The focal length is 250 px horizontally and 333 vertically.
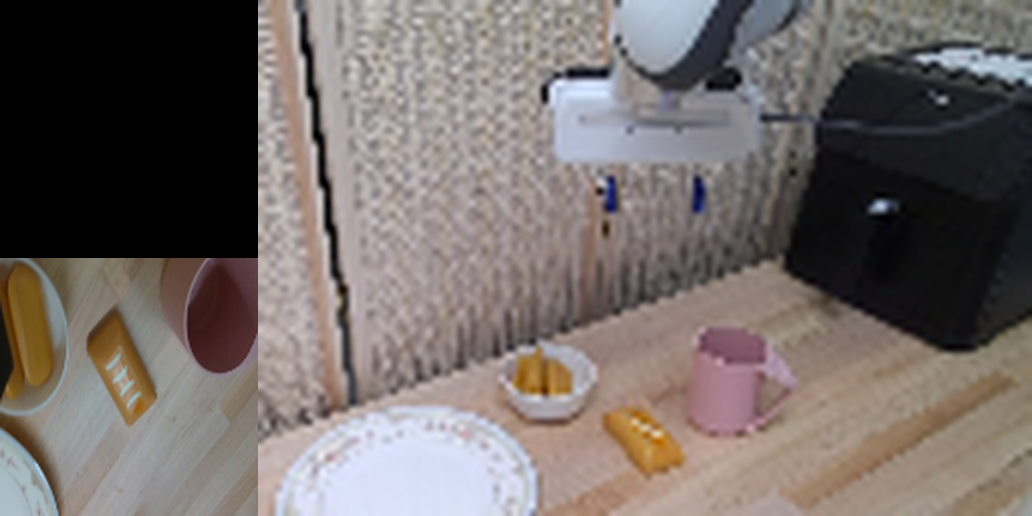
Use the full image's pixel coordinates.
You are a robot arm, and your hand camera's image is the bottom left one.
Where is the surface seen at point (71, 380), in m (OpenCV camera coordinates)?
(-0.071, -0.006, 0.307)

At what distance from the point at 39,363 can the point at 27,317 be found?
0.129 ft

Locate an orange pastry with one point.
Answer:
(122, 382)

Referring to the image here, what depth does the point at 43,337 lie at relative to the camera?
0.910 ft

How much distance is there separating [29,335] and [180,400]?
7.62 inches

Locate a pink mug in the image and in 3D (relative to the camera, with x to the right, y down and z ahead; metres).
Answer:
(216,313), at (0.108, -0.068, 0.311)

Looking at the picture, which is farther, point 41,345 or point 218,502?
point 218,502

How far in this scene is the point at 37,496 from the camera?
0.33 meters

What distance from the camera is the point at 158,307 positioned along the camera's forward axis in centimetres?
30.1

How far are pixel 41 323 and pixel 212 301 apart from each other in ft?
0.69

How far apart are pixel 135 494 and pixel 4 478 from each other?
176 millimetres

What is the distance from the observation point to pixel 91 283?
285 millimetres

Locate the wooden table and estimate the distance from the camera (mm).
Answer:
(202, 450), 354 mm

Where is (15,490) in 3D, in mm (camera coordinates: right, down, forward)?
(-149, 102, 327)

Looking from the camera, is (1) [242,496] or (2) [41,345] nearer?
(2) [41,345]

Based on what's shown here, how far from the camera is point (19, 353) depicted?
27.8 cm

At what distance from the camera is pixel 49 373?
0.954ft

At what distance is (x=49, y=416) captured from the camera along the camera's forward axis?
1.033 ft

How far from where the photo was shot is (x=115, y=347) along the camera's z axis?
28.5 cm

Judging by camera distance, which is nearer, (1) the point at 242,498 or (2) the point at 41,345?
(2) the point at 41,345

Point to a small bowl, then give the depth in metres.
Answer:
(51, 343), 0.291 metres
